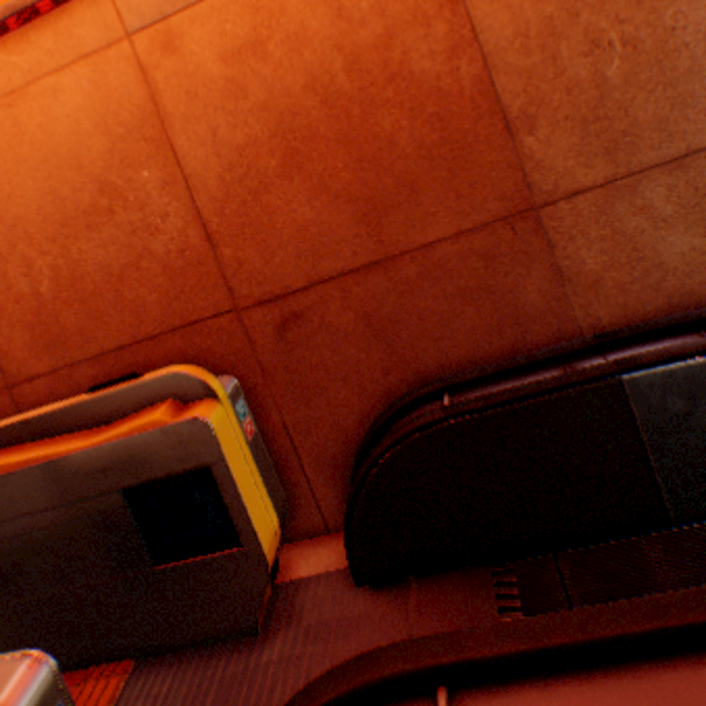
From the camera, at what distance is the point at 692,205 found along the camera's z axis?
308 centimetres

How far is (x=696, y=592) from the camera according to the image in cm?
133

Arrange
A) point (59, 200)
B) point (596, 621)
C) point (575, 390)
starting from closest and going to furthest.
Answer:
point (596, 621) → point (575, 390) → point (59, 200)

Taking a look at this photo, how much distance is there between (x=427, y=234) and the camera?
3.21 m

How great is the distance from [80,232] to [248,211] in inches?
37.3

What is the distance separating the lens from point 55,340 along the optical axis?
3.59 meters

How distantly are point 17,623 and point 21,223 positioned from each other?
203 cm

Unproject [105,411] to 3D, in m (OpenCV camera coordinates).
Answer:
(-1.20, 0.27, 3.17)

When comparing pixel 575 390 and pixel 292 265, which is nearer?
pixel 575 390

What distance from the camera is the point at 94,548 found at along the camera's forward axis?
3194 millimetres

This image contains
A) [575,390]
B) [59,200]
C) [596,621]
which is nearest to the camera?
[596,621]

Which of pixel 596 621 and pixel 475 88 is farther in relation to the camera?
pixel 475 88

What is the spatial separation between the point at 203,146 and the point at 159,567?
200 centimetres

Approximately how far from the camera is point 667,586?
2773mm

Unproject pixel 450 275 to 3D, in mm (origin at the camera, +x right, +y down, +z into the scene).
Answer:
(454, -389, 3278)

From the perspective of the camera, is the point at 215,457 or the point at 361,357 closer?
the point at 215,457

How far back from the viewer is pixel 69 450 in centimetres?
305

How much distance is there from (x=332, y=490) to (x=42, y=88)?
8.57ft

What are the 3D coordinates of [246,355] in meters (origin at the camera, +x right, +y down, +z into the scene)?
(-0.57, 0.00, 3.52)

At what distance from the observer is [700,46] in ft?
9.32

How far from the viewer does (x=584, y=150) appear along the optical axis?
3027 millimetres

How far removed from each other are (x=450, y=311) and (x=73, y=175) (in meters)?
2.05

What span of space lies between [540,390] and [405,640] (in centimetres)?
166
